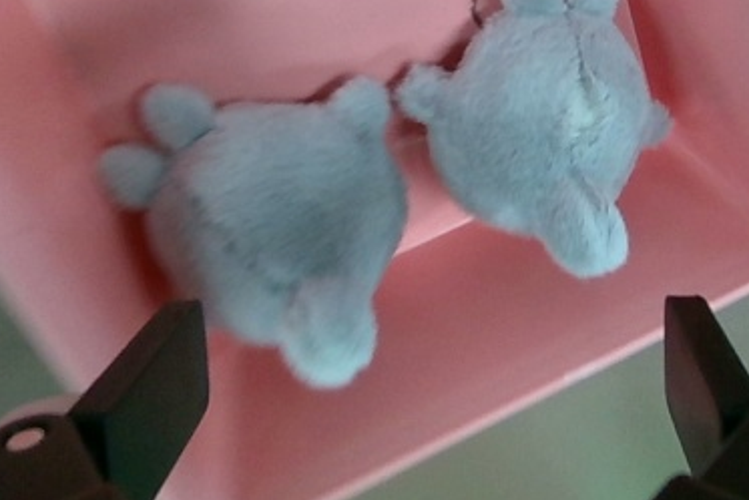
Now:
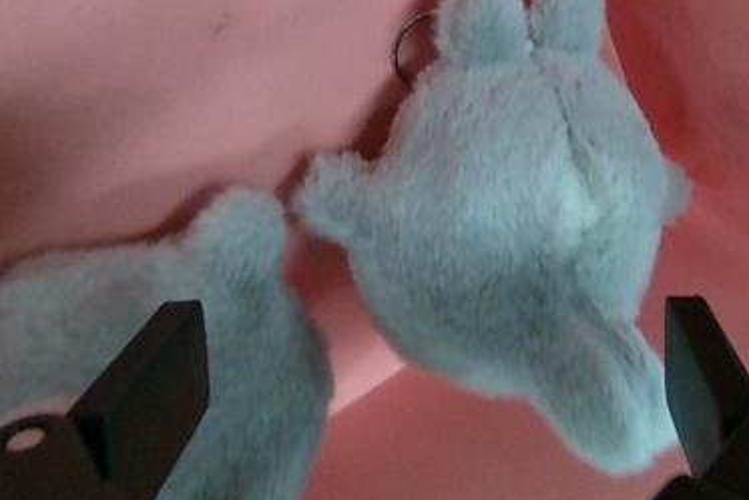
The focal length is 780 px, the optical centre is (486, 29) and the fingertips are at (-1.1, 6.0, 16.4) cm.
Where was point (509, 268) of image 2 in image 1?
[531, 144]
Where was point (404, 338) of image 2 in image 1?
[459, 185]
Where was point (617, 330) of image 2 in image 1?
[594, 190]
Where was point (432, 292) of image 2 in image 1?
[480, 155]
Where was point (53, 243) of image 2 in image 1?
[246, 96]
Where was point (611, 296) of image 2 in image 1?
[596, 173]
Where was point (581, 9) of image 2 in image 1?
out of view
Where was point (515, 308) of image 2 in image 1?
[531, 169]
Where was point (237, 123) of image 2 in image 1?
[365, 37]
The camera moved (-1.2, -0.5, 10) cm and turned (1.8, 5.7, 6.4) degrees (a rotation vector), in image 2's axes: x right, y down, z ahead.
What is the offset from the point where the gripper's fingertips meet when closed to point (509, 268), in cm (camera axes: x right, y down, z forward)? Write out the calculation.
Same point in image 1: (531, 144)
Lens distortion: small
Without the rotation = (531, 144) rotated by (-1.8, -5.7, -6.4) degrees = (467, 167)
Disparity in y = 167 − 268 = -101 px
Pixels from centre = 167 − 29 = 138 px
Depth = (focal length × move down − pixels from centre × move ahead) ÷ disparity = (780 × (-0.5) − 138 × 10) ÷ (-101) = (-390 − 1380) ÷ (-101) = -1770 ÷ (-101) = 17.5 cm
Right of the camera = (x − centre x) × depth ÷ focal length = (509 − 486) × 17.5 ÷ 780 = 0.5 cm
Down from the camera = (y − centre y) × depth ÷ focal length = (268 − 29) × 17.5 ÷ 780 = 5.4 cm
From the fingertips = (right, down, depth) − fingertips = (0.5, 5.4, 17.5) − (-1.1, 6.0, 16.4) = (1.6, -0.6, 1.1) cm
Would closing now pinch that exact spot? maybe
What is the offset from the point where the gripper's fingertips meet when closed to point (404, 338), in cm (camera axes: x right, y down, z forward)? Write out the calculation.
Same point in image 1: (459, 185)
Lens distortion: small
Without the rotation = (459, 185) rotated by (-1.8, -5.7, -6.4) degrees = (400, 218)
Disparity in y = 218 − 338 = -120 px
Pixels from centre = 218 − 29 = 189 px
Depth = (focal length × move down − pixels from centre × move ahead) ÷ disparity = (780 × (-0.5) − 189 × 10) ÷ (-120) = (-390 − 1890) ÷ (-120) = -2280 ÷ (-120) = 19.0 cm
Right of the camera = (x − centre x) × depth ÷ focal length = (404 − 486) × 19.0 ÷ 780 = -2.0 cm
Down from the camera = (y − centre y) × depth ÷ focal length = (338 − 29) × 19.0 ÷ 780 = 7.5 cm
From the fingertips = (right, down, depth) − fingertips = (-2.0, 7.5, 19.0) − (-1.1, 6.0, 16.4) = (-0.9, 1.5, 2.6) cm
Would closing now pinch that exact spot? no
